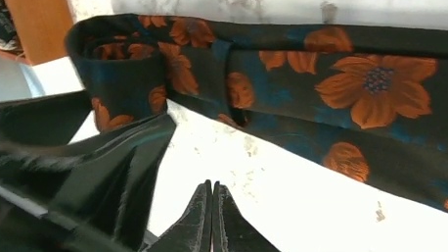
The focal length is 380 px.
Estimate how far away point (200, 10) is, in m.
0.217
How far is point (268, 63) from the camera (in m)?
0.177
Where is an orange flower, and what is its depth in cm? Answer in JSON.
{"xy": [381, 86], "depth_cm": 14.3}
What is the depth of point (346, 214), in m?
0.200
